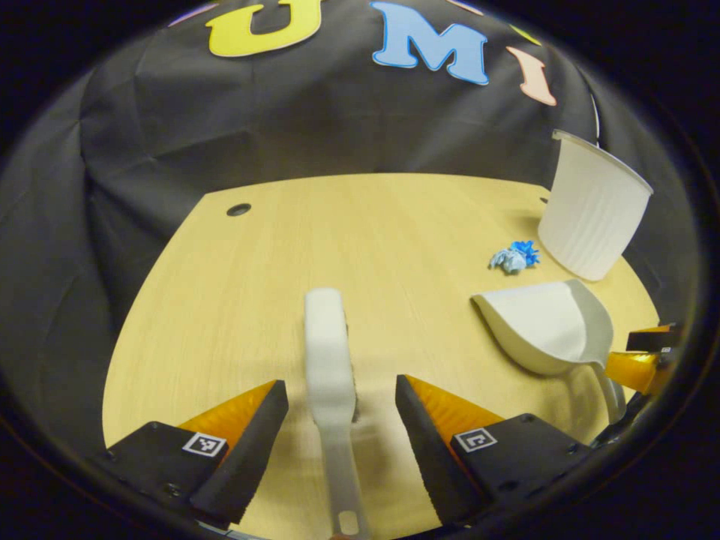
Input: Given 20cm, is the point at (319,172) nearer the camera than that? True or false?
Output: False
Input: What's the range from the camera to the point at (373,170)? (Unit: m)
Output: Estimated at 0.529m.
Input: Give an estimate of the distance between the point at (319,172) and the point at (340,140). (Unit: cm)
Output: approx 10.4cm
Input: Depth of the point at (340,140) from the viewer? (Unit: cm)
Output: The depth is 46.0cm.
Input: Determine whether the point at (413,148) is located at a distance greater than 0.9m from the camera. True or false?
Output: False
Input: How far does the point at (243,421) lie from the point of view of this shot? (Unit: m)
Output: That's 0.077m.
